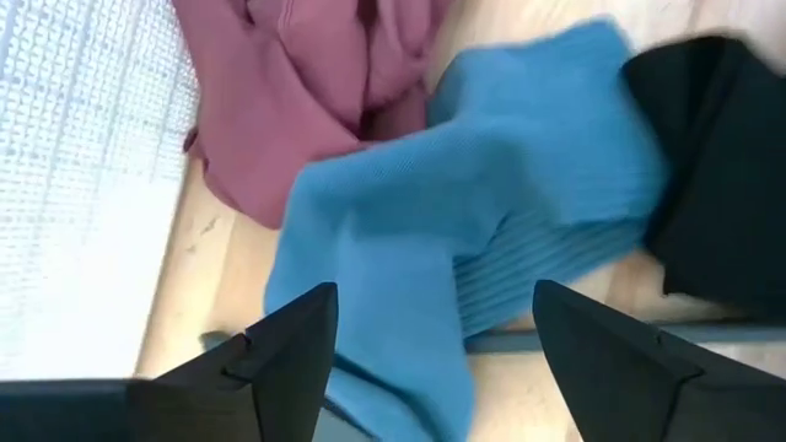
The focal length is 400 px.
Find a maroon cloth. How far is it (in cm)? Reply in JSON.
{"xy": [310, 65], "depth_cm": 16.3}
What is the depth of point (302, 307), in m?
0.09
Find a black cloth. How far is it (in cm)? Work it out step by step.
Pixel: (708, 92)
Edges: (704, 37), (704, 297)
Size in the image = 297 - 37 = 260 px
Real size ~ 8.7 cm
Depth = focal length * real size / size in the image = 400 * 8.7 / 260 = 13.4 cm
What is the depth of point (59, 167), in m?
0.16
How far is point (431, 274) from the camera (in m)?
0.16
